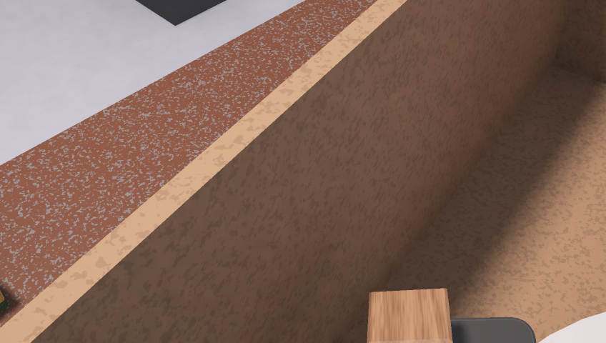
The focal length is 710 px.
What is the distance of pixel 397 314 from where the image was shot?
0.326 metres

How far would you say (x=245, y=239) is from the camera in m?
0.287

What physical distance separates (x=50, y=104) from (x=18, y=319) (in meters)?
1.847

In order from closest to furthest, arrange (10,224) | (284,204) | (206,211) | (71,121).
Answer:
(206,211), (284,204), (10,224), (71,121)

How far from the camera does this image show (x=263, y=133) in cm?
26.6

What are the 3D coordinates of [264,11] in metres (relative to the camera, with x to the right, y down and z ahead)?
(-0.121, -0.506, 2.228)

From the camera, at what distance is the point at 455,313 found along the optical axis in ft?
1.505

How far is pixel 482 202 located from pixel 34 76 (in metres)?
1.784

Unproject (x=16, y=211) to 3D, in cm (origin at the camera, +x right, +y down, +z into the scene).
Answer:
(-22.1, 3.1, 54.4)

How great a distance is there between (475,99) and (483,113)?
3.3cm

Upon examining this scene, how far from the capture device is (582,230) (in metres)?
0.503

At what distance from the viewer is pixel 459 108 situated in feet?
1.502

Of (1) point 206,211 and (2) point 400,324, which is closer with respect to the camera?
(1) point 206,211

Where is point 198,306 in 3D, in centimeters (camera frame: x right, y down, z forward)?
(-4.1, 5.3, 27.7)

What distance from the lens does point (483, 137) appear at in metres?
0.537

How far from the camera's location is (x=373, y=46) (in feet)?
1.036

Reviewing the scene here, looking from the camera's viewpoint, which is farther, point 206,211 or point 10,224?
point 10,224

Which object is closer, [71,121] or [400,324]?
[400,324]

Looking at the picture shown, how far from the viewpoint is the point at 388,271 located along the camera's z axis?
0.469m

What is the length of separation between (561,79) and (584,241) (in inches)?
7.35

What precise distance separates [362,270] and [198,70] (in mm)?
315

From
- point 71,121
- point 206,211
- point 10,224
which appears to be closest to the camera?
point 206,211

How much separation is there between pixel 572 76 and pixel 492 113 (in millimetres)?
142
